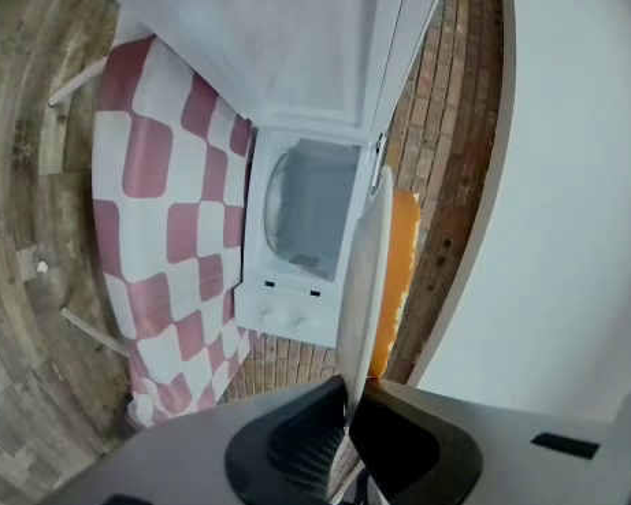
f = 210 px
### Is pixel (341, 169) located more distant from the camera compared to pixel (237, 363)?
yes

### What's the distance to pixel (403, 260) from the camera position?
~0.09m

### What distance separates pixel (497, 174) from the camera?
~0.51m

